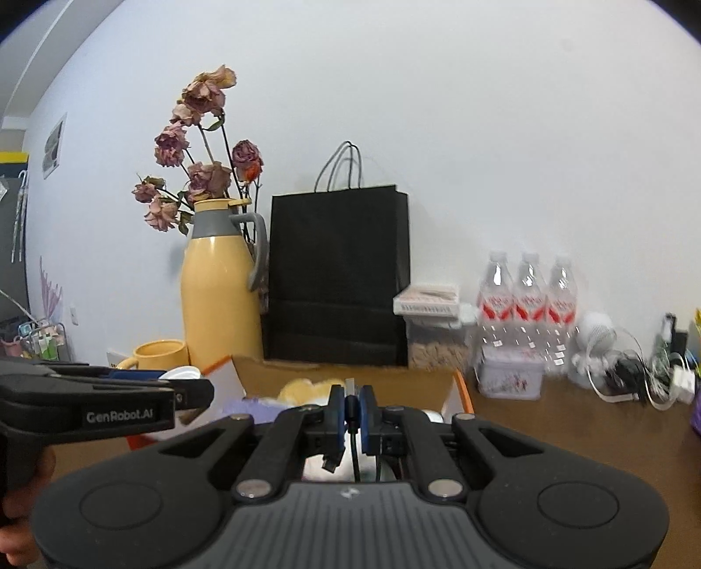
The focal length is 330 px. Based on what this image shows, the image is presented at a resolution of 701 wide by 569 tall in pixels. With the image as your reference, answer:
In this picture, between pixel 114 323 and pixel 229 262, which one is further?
pixel 114 323

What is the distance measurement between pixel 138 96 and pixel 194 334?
3.247ft

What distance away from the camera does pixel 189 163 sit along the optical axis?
2.399ft

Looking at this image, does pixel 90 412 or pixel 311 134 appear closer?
pixel 90 412

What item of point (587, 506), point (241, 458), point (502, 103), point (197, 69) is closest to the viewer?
point (587, 506)

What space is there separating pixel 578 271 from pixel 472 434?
1.908 feet

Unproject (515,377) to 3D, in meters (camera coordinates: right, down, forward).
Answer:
(0.251, 0.093, 0.447)

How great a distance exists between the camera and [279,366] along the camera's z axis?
0.441 meters

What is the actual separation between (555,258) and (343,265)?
15.29 inches

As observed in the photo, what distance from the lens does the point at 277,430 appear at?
0.083m

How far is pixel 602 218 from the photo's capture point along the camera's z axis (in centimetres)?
45.5

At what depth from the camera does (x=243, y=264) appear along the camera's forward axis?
0.496 meters

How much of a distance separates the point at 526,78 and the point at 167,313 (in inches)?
43.51

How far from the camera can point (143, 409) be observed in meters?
0.106

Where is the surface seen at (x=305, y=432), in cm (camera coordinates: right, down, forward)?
(-1.3, 3.3, 8.8)

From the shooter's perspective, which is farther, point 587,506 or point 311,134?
point 311,134

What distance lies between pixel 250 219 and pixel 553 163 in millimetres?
547

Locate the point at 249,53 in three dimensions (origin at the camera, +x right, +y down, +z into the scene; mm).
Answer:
(-262, -681, 607)

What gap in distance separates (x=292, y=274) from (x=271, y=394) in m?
0.230

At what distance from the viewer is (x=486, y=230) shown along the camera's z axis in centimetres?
54.5

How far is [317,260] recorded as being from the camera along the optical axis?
560mm

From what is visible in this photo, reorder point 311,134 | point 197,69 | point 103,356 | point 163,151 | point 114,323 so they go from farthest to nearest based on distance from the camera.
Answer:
point 103,356 > point 114,323 > point 197,69 > point 311,134 > point 163,151

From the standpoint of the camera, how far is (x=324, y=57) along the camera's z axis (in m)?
0.558
